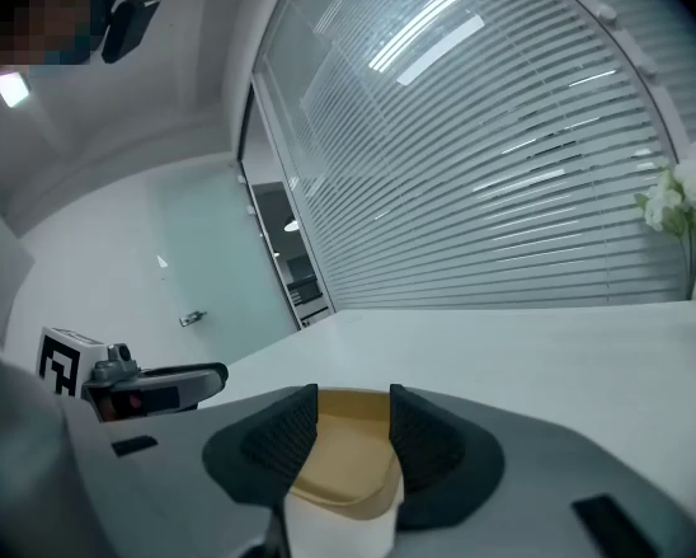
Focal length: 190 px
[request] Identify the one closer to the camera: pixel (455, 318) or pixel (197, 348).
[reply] Pixel (455, 318)
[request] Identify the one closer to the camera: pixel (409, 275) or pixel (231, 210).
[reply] Pixel (409, 275)
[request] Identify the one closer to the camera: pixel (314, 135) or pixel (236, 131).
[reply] Pixel (314, 135)
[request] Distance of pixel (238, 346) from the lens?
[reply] 4.6 feet
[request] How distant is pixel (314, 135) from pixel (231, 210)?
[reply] 4.1 feet
